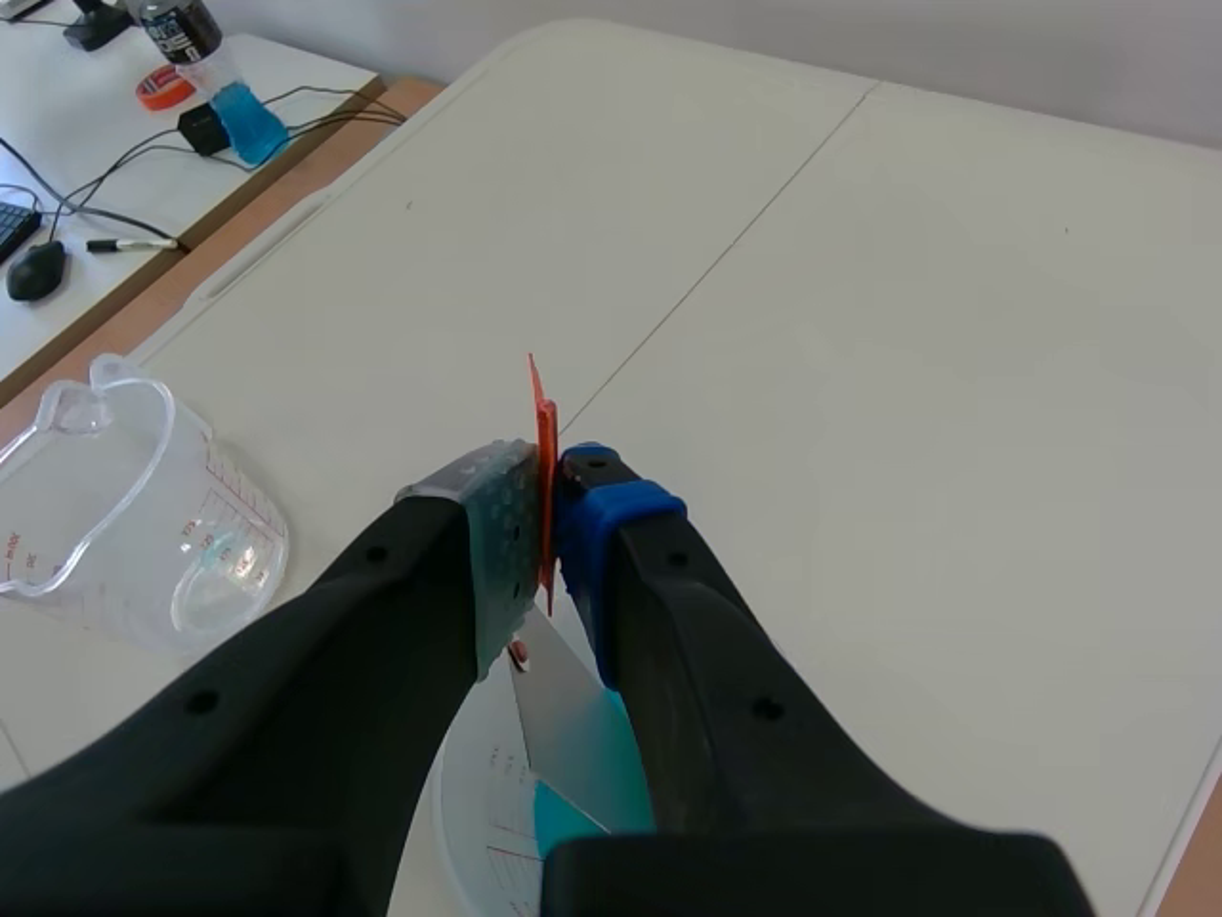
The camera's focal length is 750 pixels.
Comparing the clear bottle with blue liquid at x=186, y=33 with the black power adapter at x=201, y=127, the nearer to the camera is the clear bottle with blue liquid.
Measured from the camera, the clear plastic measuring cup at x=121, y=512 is 241 mm away.
